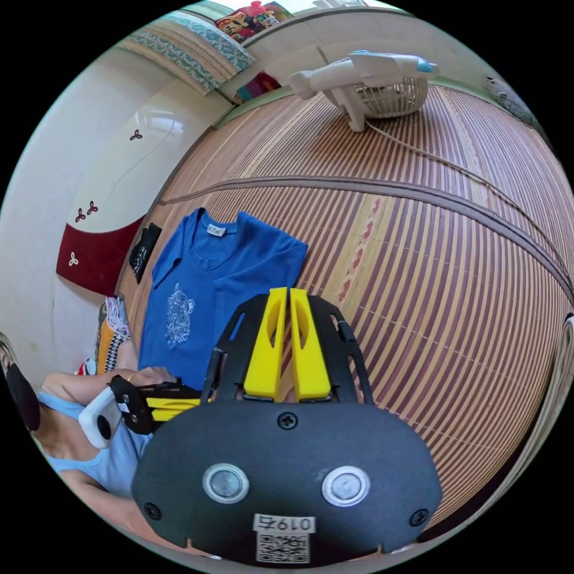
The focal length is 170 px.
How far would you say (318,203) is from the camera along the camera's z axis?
29.3 centimetres

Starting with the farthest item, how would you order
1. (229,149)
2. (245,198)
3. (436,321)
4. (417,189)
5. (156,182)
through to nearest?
(156,182) → (229,149) → (245,198) → (417,189) → (436,321)

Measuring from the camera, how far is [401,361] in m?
0.167

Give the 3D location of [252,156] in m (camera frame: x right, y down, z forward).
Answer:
(-0.125, -0.485, 0.482)

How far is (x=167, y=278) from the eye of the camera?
549 mm

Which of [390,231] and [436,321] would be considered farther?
[390,231]

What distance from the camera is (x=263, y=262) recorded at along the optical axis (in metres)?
0.293

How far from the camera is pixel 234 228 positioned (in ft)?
1.300

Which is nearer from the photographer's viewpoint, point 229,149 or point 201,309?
point 201,309

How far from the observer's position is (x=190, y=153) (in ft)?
3.496

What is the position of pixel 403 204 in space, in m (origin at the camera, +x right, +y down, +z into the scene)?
(0.185, -0.140, 0.208)

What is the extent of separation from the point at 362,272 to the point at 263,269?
16.5cm

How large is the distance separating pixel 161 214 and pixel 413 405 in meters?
1.615

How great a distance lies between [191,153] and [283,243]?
1.641 metres

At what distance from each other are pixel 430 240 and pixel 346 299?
0.151 meters

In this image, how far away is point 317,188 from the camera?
12.02 inches

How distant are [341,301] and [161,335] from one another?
2.069ft

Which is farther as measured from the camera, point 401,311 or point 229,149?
point 229,149

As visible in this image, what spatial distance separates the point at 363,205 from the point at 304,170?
197 millimetres

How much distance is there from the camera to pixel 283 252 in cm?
27.6

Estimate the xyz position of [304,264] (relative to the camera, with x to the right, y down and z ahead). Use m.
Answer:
(0.028, -0.046, 0.275)

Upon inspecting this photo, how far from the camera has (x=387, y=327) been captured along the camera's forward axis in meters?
0.188

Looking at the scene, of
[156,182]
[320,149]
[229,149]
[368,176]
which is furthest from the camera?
[156,182]
